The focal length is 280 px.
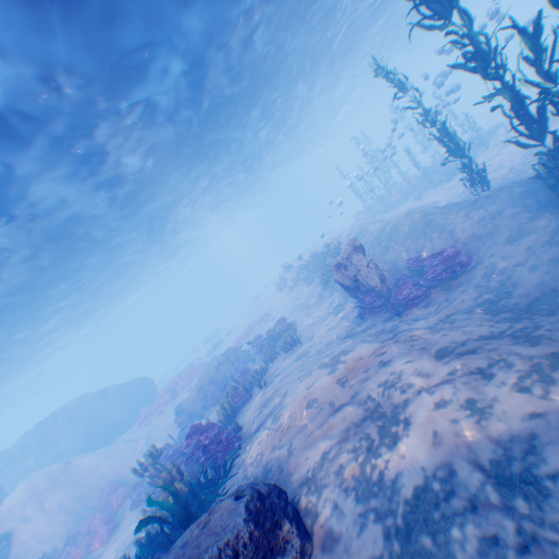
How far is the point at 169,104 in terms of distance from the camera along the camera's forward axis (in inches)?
494

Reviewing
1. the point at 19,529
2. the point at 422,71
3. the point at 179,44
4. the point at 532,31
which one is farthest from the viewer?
the point at 422,71

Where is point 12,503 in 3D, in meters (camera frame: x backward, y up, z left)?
(-15.08, -12.09, 14.39)

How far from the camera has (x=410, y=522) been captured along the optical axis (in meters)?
3.15

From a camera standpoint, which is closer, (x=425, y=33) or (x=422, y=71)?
(x=425, y=33)

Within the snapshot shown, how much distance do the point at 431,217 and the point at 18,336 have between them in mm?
30557

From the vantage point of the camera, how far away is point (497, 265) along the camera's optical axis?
26.3 feet

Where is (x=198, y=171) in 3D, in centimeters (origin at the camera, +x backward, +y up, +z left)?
(-2108, 813, 609)

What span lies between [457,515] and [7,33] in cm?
1220

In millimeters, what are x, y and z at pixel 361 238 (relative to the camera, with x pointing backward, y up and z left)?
(-17531, 2548, -5122)

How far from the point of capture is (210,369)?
18.5 metres

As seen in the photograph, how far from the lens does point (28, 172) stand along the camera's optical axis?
10.2m

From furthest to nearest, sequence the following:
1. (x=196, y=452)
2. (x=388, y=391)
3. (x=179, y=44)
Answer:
1. (x=179, y=44)
2. (x=196, y=452)
3. (x=388, y=391)

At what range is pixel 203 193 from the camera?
26.1 meters

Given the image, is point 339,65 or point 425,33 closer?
point 339,65

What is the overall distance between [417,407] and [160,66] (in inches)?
530

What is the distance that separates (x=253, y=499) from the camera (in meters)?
3.93

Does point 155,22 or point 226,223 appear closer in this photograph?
point 155,22

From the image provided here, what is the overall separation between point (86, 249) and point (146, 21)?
47.3 ft

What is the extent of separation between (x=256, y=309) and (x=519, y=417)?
3274cm

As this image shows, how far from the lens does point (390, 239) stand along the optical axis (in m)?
13.0

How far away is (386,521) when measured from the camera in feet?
11.0

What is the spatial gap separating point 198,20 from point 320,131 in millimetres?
33276
